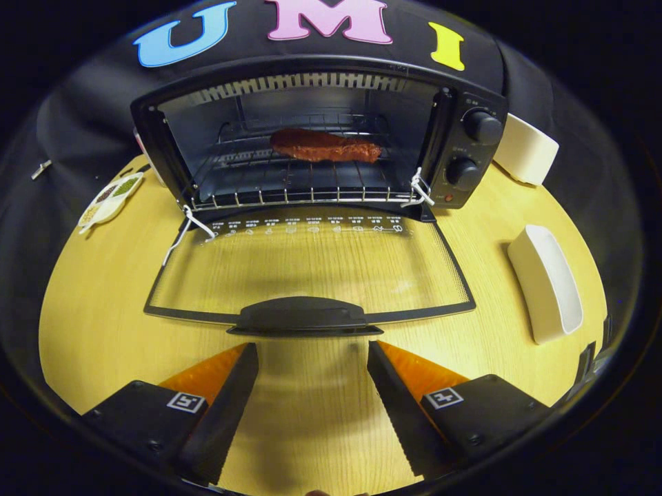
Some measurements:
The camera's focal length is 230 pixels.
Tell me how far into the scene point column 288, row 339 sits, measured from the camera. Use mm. It's roughly 164 mm from the lens.
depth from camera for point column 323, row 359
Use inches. It's roughly 6.0 in from the lens.
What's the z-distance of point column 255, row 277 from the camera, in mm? 197 mm from the camera.
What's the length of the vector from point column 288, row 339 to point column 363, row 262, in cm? Best guess: 10.3 cm.
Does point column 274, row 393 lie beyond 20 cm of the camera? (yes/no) No
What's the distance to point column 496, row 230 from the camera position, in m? About 0.250 m.
